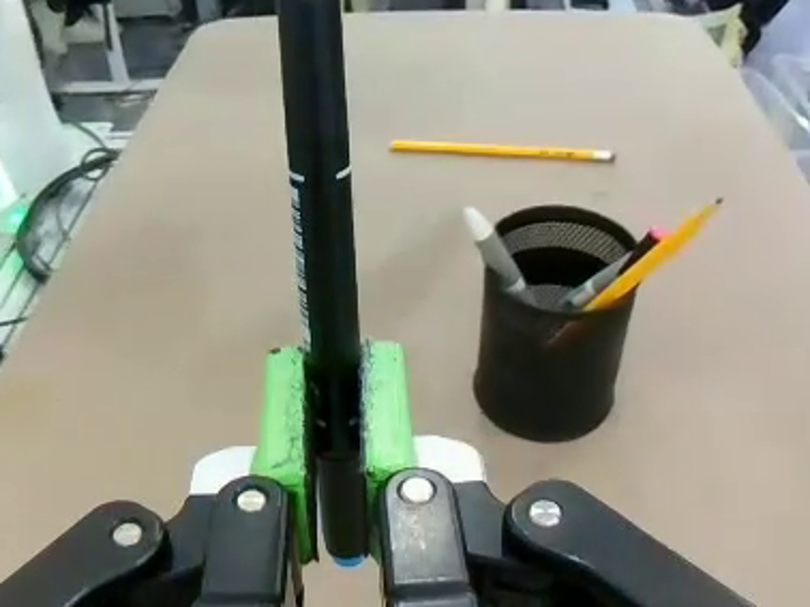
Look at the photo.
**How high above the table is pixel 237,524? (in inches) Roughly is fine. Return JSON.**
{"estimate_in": 10}

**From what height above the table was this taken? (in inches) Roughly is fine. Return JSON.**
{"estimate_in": 14}

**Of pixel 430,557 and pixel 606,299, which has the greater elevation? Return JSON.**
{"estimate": "pixel 430,557"}

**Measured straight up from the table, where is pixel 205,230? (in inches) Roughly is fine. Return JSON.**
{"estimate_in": 0}

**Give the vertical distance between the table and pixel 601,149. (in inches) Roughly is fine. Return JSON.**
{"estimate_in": 0}

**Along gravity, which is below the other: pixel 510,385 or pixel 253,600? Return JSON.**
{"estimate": "pixel 510,385"}

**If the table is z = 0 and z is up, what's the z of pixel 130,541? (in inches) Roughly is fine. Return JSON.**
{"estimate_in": 10}

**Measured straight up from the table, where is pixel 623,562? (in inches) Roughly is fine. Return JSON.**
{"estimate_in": 10}

